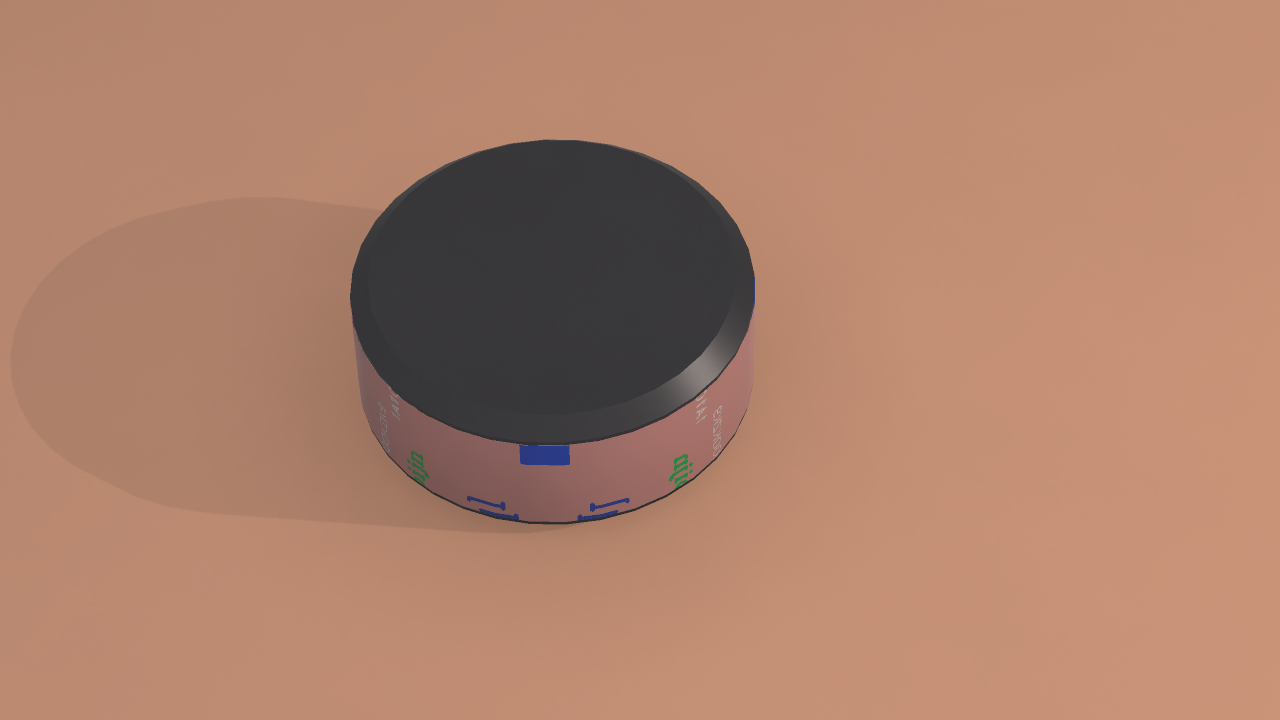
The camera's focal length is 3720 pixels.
what's the real distance the can at x=554, y=331 to pixel x=392, y=426
4.0 cm
Can you measure pixel x=520, y=15 to pixel x=662, y=332?
13.8 cm
Would you say the can at x=554, y=331 lies more than 37 cm from where the camera is?
Yes
